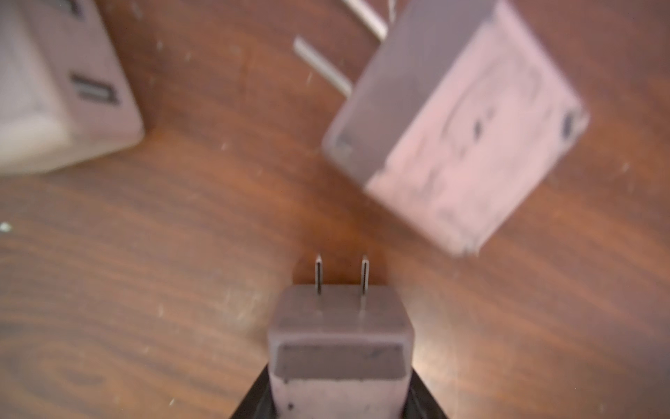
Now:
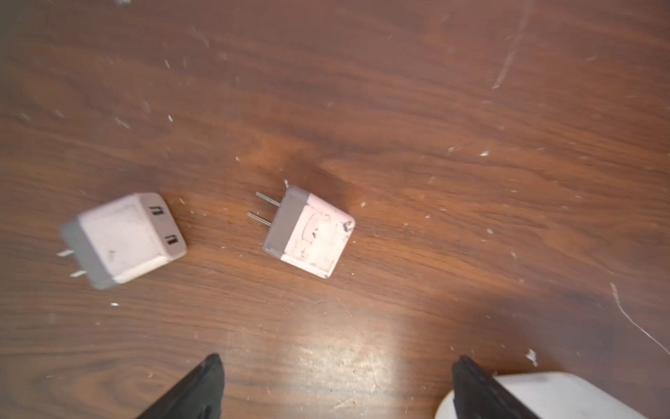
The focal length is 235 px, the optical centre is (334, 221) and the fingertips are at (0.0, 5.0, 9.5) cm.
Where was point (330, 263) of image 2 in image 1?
[489, 220]
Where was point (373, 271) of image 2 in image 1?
[520, 253]
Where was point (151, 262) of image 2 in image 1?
[22, 128]
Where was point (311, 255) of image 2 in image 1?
[451, 190]
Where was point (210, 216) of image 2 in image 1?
[201, 64]
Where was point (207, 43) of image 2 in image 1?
out of view
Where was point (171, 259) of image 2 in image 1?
[88, 139]
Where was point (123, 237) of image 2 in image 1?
out of view
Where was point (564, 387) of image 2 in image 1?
out of view
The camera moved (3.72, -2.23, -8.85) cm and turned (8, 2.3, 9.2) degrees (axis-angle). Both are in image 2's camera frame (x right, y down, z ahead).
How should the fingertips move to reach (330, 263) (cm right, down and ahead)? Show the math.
Match in image 1: (489, 220)
Lens distortion: small
With the camera's turn undone = (489, 220) rotated by (-8, -2.3, -9.2) degrees = (477, 229)
Disparity in x = 477 - 330 = 147 px
Pixels from centre = 477 - 334 = 143 px
Depth = (focal length * move right - pixels from centre * move ahead) / disparity = (235 * 3.72 - 143 * (-8.85)) / 147 = (874.2 - (-1265.55)) / 147 = 2139.75 / 147 = 14.6 cm
Right of the camera: about -0.3 cm
Down from the camera: about 2.4 cm
From the fingertips = (right, down, depth) - fingertips = (-0.3, 2.4, 14.6) - (0.0, 5.0, 9.5) = (-0.3, -2.6, 5.1) cm
Between the fingers? no
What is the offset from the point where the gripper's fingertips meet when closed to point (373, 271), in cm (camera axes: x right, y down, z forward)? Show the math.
Match in image 1: (520, 253)
Lens distortion: small
With the camera's turn undone = (520, 253) rotated by (-8, -2.3, -9.2) degrees = (514, 256)
Disparity in x = 514 - 373 = 141 px
Pixels from centre = 514 - 334 = 180 px
Depth = (focal length * move right - pixels from centre * move ahead) / disparity = (235 * 3.72 - 180 * (-8.85)) / 141 = (874.2 - (-1593)) / 141 = 2467.2 / 141 = 17.5 cm
Right of the camera: about 2.9 cm
Down from the camera: about 3.4 cm
From the fingertips = (right, down, depth) - fingertips = (2.9, 3.4, 17.5) - (0.0, 5.0, 9.5) = (2.9, -1.6, 8.0) cm
Between the fingers? no
